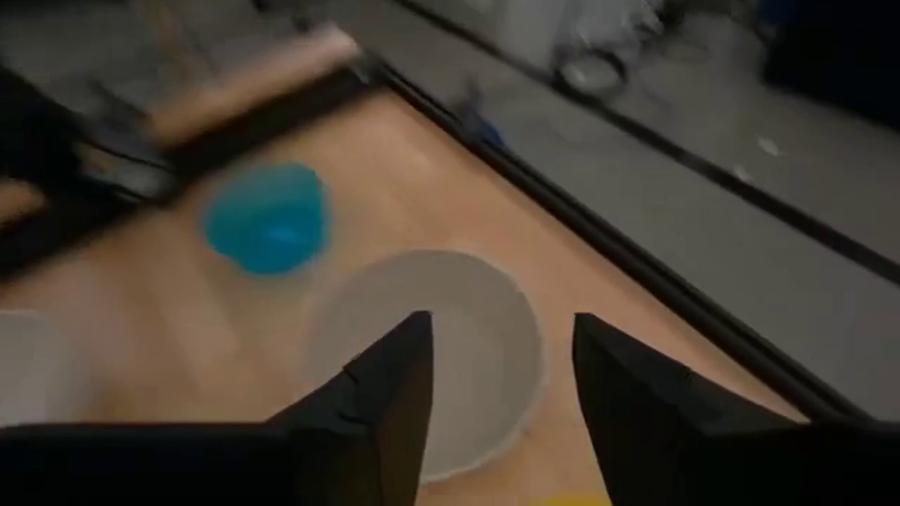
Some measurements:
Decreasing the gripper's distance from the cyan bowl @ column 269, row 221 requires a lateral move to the left.
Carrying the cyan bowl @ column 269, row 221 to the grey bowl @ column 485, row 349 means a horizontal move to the right in the frame.
